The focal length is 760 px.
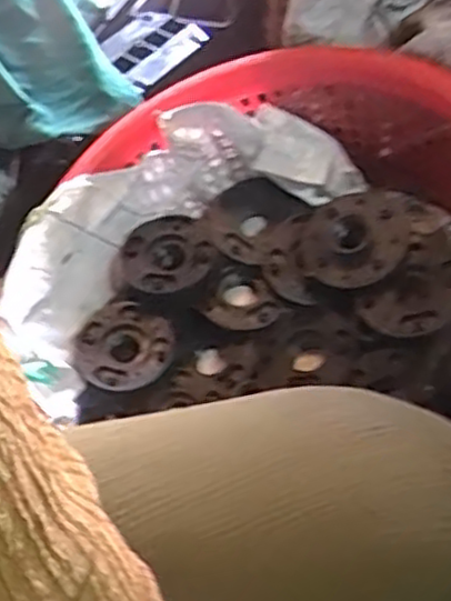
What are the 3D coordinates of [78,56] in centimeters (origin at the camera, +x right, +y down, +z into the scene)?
(-14.7, -24.3, 77.0)

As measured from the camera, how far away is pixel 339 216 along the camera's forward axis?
2.467 ft

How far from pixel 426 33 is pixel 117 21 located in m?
0.405

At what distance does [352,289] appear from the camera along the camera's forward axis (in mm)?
732

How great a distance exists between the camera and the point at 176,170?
0.773m

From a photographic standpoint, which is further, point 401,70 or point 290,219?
point 290,219

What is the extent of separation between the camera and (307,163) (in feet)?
2.491

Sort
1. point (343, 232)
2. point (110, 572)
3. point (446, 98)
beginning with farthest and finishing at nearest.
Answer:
point (343, 232) → point (446, 98) → point (110, 572)

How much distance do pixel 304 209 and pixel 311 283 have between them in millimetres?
85

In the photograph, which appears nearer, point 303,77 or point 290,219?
point 303,77

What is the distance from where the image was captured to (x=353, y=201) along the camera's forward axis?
75.3 cm

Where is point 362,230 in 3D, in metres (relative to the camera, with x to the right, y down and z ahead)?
(0.129, -0.065, 0.736)

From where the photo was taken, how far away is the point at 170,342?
2.454 ft

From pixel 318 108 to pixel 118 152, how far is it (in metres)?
0.198

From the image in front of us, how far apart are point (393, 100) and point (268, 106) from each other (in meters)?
0.115

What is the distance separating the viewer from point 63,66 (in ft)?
2.530

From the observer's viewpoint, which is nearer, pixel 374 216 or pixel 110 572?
pixel 110 572

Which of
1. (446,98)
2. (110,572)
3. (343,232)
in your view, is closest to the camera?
(110,572)

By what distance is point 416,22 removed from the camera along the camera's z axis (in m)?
0.682

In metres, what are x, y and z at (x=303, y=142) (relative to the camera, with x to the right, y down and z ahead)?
(0.075, -0.151, 0.753)

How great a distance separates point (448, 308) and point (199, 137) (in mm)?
287

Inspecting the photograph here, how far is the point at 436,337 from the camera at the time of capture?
661mm

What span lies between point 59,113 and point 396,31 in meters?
0.331
